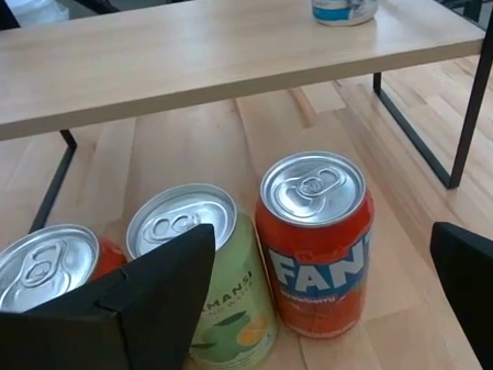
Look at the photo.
[request] If someone viewed this photo upside down, would the green can at <236, 327> look higher than the red can at <314, 214> to them? Return JSON.
[reply] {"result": "yes"}
[request] If you scanned the image starting at its right edge, which would you reach last, the red can at <314, 214> or the green can at <236, 327>? Return JSON.
[reply] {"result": "the green can"}
[request] In the camera's image, would moving the red can at <314, 214> straight to the right head it toward the green can at <236, 327>? Return JSON.
[reply] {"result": "no"}
